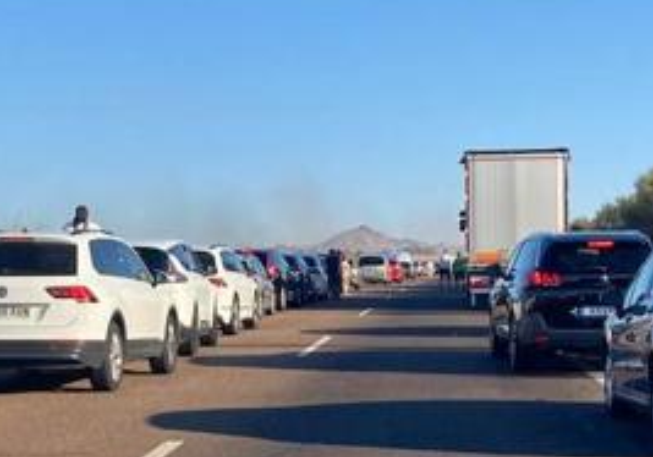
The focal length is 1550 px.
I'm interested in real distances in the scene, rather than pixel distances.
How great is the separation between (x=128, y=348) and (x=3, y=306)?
2114 millimetres

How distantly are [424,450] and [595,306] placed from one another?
6.47 meters

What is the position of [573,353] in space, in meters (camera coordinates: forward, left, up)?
(18.60, -2.96, -1.50)

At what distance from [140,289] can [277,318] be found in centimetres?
1898

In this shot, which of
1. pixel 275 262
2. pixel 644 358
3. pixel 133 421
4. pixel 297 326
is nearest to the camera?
pixel 644 358

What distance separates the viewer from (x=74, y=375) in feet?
63.9

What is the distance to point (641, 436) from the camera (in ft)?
40.9

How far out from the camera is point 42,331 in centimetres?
1646

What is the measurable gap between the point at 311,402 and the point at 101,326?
2636 millimetres

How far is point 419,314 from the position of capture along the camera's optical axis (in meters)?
37.3

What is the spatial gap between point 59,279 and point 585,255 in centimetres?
598

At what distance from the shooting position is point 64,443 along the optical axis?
41.3 ft

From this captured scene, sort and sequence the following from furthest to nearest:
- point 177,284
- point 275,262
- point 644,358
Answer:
point 275,262
point 177,284
point 644,358

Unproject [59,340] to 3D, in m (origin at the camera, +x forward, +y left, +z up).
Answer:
(16.46, 2.84, -1.20)

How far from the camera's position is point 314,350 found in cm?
2393

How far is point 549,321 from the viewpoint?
1785cm

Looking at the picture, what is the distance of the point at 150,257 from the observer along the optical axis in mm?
23848

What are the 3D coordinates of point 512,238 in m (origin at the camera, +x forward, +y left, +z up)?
(36.76, -4.40, -0.24)

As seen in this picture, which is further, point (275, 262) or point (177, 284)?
point (275, 262)

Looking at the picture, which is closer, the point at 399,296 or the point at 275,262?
the point at 275,262

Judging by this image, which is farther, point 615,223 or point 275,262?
point 615,223

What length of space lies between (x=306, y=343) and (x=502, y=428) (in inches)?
517

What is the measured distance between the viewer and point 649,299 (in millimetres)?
11906
